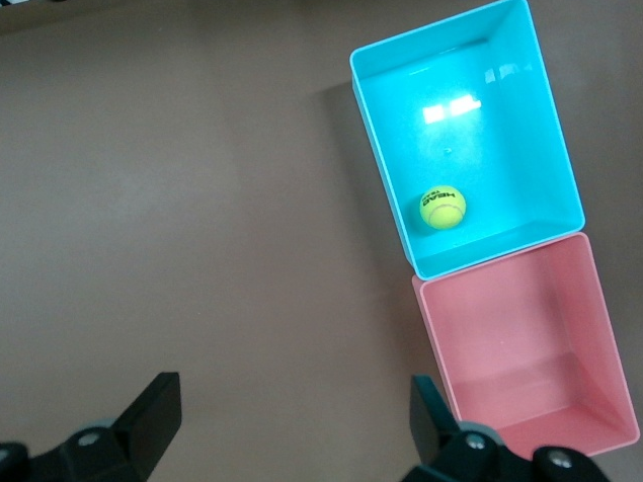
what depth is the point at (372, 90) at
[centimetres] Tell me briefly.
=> Looks like 61.1 cm.
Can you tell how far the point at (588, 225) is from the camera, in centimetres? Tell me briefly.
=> Somewhere near 62.5 cm.
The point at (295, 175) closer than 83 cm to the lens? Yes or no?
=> yes
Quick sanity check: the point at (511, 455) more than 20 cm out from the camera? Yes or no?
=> no
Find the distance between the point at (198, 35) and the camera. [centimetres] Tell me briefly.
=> Close to 60.4 cm.
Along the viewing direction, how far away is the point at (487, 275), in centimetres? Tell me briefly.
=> Close to 63.4 cm.
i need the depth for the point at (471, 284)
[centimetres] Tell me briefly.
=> 63.5 cm or so.
